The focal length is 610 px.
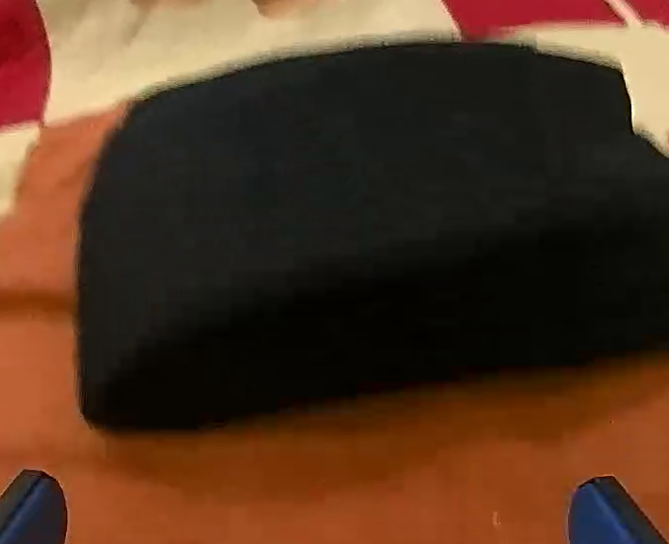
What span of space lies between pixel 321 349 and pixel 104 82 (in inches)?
10.08

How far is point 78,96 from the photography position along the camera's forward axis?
1.057ft

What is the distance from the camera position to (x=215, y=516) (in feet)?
0.439

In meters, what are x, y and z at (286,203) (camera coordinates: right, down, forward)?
(-0.013, -0.019, 0.166)

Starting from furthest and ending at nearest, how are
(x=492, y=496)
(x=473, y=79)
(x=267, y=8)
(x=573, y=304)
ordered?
(x=267, y=8)
(x=473, y=79)
(x=573, y=304)
(x=492, y=496)

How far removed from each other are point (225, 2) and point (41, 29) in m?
0.122

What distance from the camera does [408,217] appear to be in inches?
6.15

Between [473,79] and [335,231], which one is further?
[473,79]

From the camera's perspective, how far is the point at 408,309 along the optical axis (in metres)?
0.155

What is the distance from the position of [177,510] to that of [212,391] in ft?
0.106

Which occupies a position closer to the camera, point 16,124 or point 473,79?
point 473,79

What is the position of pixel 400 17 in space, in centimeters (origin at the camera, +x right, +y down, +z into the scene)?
(4.1, -15.5, 34.7)

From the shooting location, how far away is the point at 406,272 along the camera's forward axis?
14.9cm

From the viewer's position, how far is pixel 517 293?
16.0 cm

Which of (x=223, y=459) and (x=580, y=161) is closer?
(x=223, y=459)

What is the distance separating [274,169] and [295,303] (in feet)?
0.163

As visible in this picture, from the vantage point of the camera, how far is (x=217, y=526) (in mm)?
132

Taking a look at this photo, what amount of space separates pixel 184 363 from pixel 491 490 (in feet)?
0.272

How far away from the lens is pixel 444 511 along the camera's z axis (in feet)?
0.447

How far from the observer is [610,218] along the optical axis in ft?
0.512

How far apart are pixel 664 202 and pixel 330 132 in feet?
0.341

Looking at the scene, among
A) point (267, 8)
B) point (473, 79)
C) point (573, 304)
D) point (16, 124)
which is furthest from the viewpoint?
point (267, 8)

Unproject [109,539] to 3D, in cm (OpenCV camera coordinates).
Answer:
(-5.3, 6.3, 12.7)
